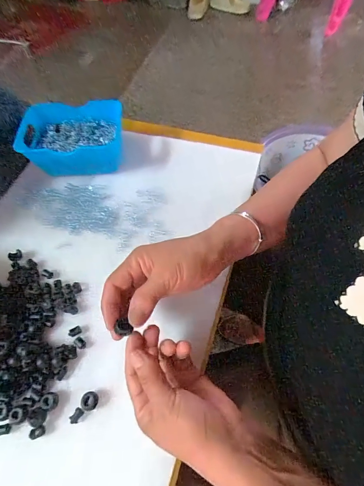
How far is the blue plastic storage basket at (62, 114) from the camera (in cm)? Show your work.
Edge pixels: (15, 137), (122, 137)
Actual size ≈ 17.1 cm
Apparent size = 122 - 15 = 107 px
Focal length ≈ 280 px
Distance from the camera = focal length * actual size / apparent size = 280 * 17.1 / 107 = 44.7 cm
